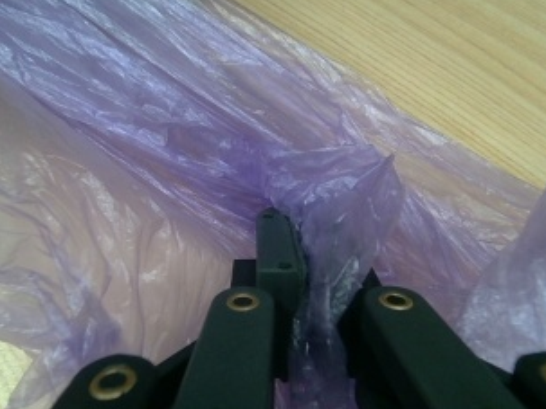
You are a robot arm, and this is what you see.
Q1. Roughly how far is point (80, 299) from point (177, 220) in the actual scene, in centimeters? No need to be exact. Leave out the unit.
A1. 3

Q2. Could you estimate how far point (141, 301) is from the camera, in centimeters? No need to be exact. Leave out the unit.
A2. 8

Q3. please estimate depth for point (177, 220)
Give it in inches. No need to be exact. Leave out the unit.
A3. 4

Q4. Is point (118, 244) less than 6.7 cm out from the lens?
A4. no

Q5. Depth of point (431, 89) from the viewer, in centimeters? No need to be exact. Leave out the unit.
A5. 15

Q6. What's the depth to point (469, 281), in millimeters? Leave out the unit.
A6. 94

